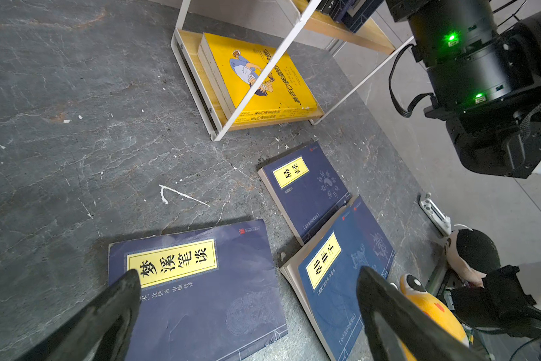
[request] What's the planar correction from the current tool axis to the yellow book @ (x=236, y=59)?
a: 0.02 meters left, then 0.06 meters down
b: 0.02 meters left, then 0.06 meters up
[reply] b
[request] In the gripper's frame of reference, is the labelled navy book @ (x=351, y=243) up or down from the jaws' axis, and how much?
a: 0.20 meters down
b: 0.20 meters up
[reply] a
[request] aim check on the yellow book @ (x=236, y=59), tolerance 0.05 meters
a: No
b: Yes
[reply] a
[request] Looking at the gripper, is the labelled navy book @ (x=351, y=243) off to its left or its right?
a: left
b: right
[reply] b
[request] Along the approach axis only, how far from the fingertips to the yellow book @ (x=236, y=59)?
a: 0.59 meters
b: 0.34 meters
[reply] b
